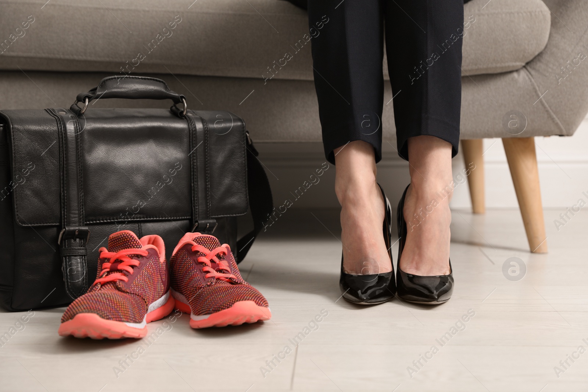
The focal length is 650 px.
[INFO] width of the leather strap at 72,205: 0.03m.
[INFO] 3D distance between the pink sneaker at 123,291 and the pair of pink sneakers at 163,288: 0.09m.
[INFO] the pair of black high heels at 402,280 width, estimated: 0.17m.
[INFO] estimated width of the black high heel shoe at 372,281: 0.08m.
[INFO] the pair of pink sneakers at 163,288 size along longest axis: 0.25m.
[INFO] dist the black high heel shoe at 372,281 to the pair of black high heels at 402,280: 0.05m.
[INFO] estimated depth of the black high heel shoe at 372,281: 0.94m.
